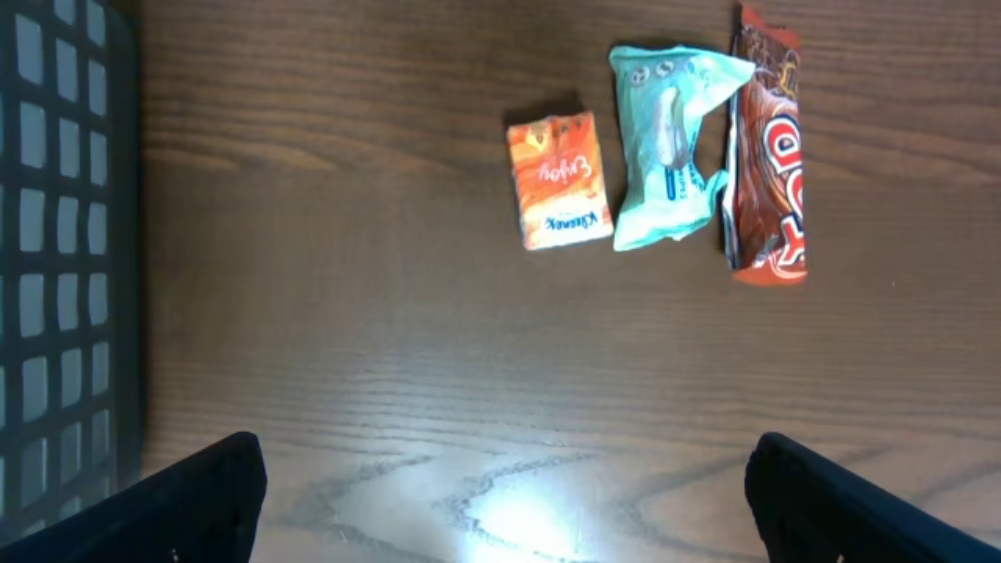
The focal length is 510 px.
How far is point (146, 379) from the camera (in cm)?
31.5
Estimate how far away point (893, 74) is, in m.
0.334
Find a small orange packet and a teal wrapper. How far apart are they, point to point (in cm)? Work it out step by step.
Small orange packet: at (554, 147), depth: about 29.4 cm
Teal wrapper: at (676, 80), depth: about 28.4 cm
Offset in the image plane: about 7.6 cm
Depth offset = 29.4 - 28.4 = 1.0 cm
Straight-line distance = sqrt(offset in the image plane^2 + depth offset^2) = sqrt(7.6^2 + 1.0^2) = 7.7 cm
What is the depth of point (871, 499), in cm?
6.7
